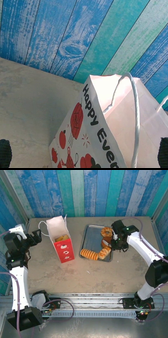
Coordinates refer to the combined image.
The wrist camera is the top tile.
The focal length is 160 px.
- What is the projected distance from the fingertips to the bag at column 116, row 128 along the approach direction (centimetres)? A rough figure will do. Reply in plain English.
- Estimated 20 cm.
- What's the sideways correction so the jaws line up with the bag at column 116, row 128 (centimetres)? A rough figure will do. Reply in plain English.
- Just about 7 cm to the right.
